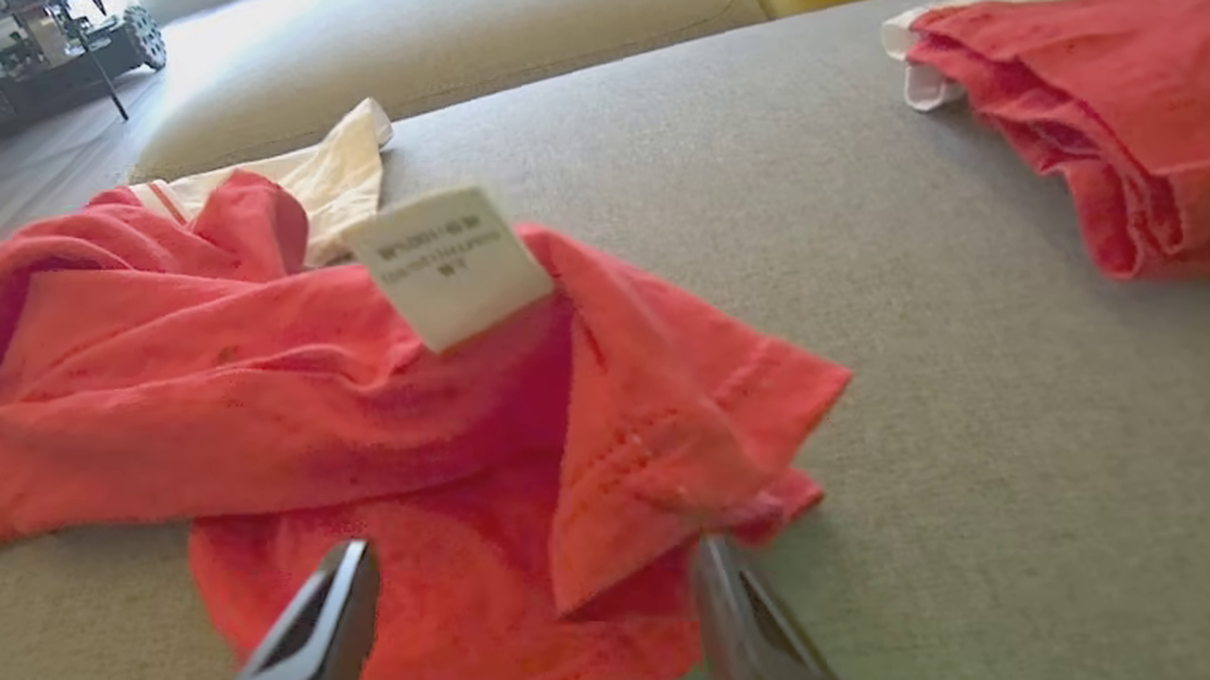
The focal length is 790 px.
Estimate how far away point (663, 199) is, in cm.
27.2
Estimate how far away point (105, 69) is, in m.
2.695
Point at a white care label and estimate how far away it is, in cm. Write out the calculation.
Pixel: (449, 264)
Opposite edges: (403, 202), (492, 326)
Size in the image = √((492 - 403)² + (326 - 202)²) = 153 px
Physical size ≈ 2.7 cm
Depth = focal length · physical size / size in the image = 790 · 2.7 / 153 = 13.9 cm
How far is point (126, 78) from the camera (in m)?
2.811
